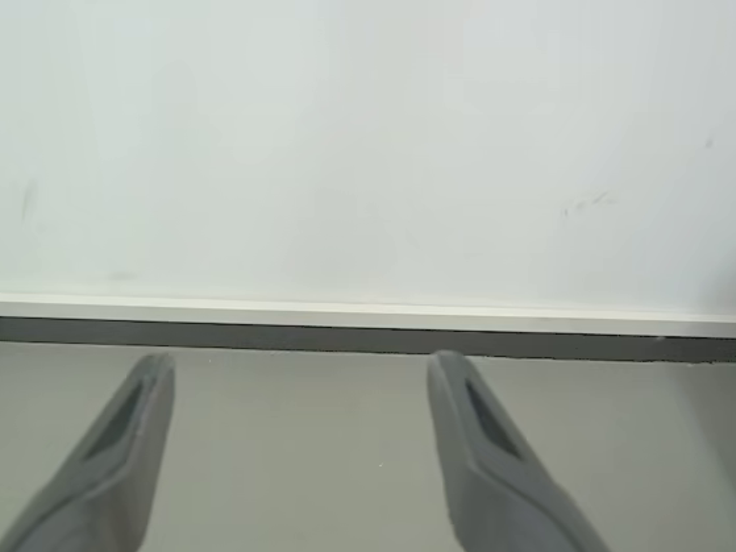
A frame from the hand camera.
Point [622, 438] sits 69 cm from the camera.
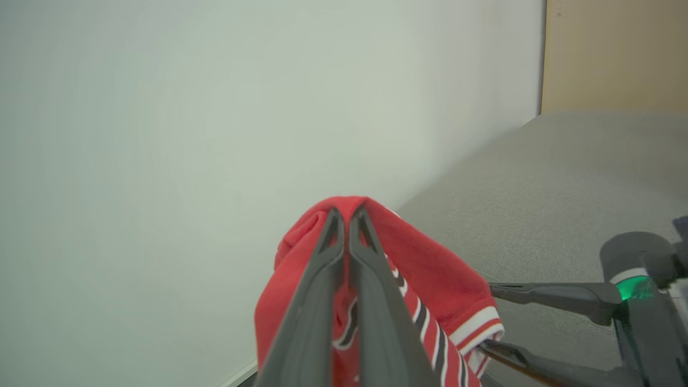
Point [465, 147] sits 87 cm from the camera.
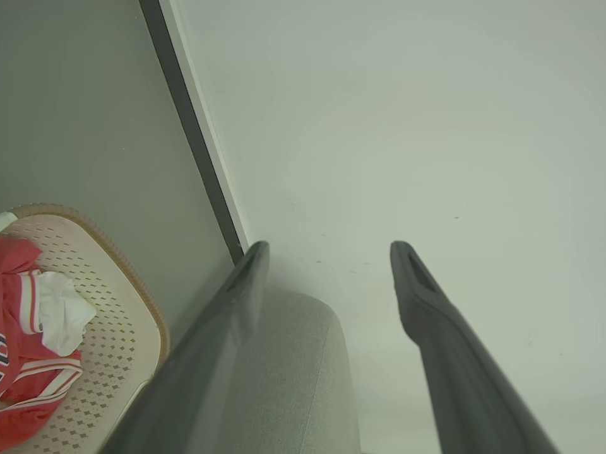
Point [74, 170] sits 47 cm from the camera.
